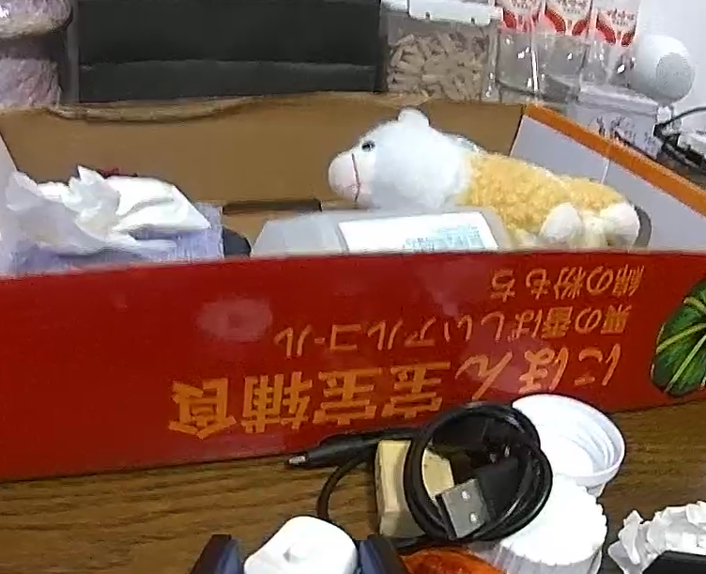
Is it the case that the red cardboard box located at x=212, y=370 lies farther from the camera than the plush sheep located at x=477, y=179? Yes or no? no
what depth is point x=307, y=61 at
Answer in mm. 590 millimetres
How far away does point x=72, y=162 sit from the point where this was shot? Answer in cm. 37.1 centimetres
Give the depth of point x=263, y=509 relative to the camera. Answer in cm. 19.8 centimetres
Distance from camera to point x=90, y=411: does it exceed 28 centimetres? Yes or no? no
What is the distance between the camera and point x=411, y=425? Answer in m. 0.226 metres
